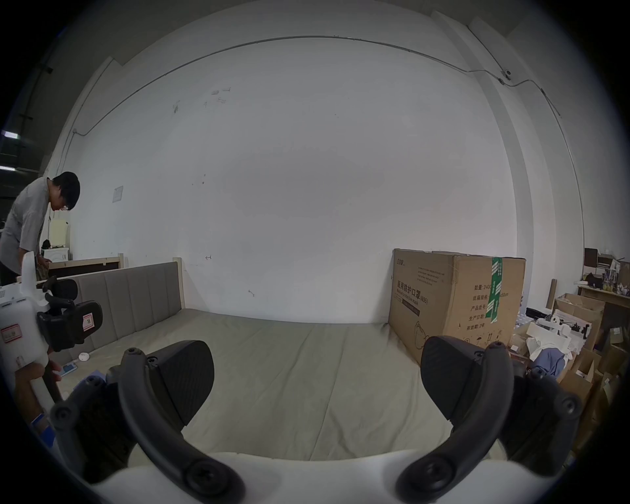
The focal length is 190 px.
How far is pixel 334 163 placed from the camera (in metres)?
1.129

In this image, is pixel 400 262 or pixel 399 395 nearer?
pixel 399 395

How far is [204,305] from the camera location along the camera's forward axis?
120.3cm

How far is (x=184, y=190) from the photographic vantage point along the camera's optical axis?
3.845 ft

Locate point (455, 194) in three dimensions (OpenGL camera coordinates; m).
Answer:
(1.046, 0.434, -1.087)

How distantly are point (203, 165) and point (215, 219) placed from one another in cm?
45.5

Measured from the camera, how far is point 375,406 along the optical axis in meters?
0.446

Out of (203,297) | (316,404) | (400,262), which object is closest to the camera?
(316,404)

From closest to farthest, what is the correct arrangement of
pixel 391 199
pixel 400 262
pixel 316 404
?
1. pixel 316 404
2. pixel 400 262
3. pixel 391 199

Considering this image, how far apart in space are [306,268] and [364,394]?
31.42 inches

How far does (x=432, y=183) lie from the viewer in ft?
3.596

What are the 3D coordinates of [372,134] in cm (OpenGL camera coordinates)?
(40.3, 82.5, -110.2)

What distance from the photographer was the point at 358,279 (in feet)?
3.804

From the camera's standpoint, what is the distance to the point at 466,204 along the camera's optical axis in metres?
1.088

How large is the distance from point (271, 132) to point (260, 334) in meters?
1.326

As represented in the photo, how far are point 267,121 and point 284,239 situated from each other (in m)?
0.896

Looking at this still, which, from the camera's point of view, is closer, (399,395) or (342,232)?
(399,395)

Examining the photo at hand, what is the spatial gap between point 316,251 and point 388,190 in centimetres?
61.7

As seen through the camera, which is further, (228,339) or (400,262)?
(400,262)

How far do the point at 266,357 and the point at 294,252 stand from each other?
64.7cm

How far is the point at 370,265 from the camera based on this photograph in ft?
3.782

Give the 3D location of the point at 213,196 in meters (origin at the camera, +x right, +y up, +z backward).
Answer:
(-0.717, 0.396, -1.167)

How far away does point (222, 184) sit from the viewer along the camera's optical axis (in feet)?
3.809
